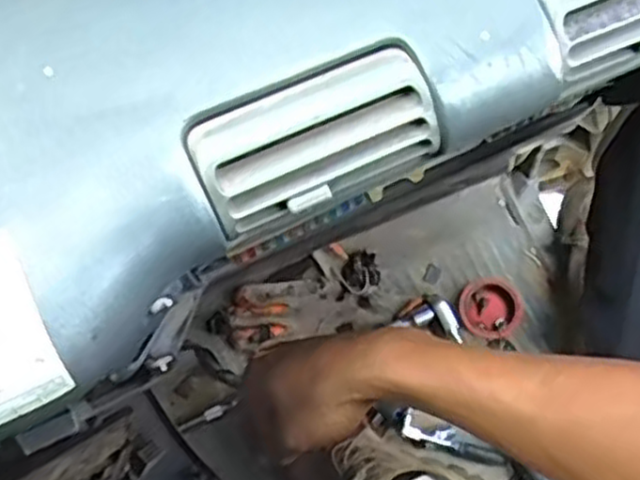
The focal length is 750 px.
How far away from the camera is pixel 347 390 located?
46.7 cm

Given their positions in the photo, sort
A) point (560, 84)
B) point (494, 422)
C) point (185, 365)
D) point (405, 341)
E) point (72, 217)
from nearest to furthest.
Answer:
point (72, 217) < point (560, 84) < point (494, 422) < point (405, 341) < point (185, 365)

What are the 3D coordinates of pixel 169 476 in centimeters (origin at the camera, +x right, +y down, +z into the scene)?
(-17.0, 26.8, 85.9)

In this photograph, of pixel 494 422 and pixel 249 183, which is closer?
pixel 249 183

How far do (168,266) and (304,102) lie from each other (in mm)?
91

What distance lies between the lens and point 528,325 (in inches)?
36.95

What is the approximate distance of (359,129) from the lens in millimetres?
331

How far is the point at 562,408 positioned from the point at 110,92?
0.27m

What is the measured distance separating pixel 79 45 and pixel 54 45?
11 millimetres

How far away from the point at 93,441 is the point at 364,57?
538 mm

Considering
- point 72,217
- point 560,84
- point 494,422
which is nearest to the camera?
point 72,217

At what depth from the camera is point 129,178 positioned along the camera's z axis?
31.4 centimetres

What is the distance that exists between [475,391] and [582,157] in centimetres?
73.5

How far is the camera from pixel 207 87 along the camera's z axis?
0.33m

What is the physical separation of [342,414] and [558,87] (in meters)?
0.24

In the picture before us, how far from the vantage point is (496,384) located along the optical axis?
16.11 inches

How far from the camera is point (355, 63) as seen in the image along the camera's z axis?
33.2 centimetres

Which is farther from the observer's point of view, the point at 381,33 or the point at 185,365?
the point at 185,365

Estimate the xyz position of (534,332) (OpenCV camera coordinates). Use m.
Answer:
(0.271, 0.117, 0.937)

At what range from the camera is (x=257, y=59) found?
1.097 feet

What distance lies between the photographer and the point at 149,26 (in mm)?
337

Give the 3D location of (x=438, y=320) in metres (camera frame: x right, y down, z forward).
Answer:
(0.146, 0.099, 0.916)

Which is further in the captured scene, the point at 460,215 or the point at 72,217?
the point at 460,215
